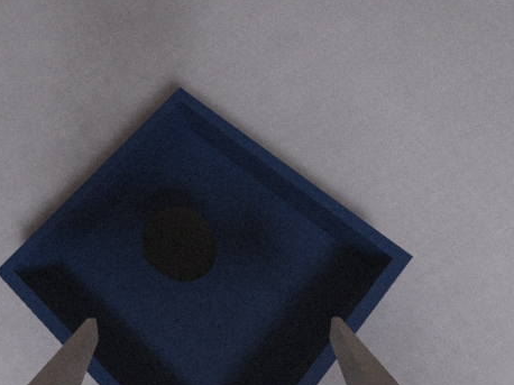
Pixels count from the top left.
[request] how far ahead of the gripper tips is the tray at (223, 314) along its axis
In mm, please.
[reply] Approximately 63 mm.
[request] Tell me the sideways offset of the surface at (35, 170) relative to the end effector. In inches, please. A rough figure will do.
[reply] Left 5 in.
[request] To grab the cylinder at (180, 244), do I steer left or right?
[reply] Left.
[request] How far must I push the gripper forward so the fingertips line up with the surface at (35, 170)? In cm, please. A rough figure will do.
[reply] Approximately 14 cm.
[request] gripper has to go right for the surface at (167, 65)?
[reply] No.
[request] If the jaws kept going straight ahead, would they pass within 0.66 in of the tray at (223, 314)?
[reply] No.
